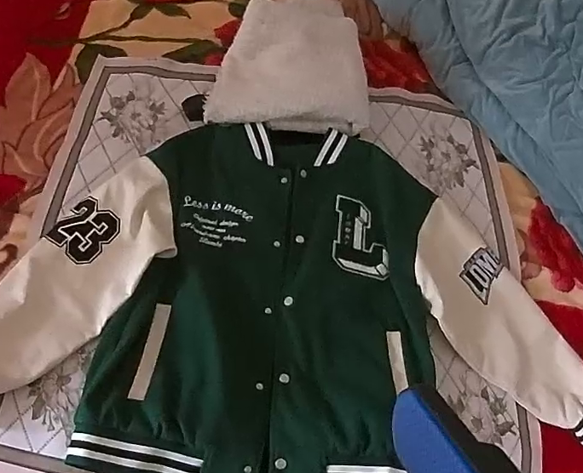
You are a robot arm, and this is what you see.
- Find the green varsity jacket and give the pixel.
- (x=256, y=305)
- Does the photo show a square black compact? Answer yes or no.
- No.
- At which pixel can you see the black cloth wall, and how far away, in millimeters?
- I don't see any black cloth wall in this image.
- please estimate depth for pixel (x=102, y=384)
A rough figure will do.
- Around 642 mm.
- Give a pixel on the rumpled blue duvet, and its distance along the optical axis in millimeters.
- (x=580, y=82), 943 mm
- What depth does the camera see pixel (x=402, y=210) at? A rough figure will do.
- Its depth is about 896 mm.
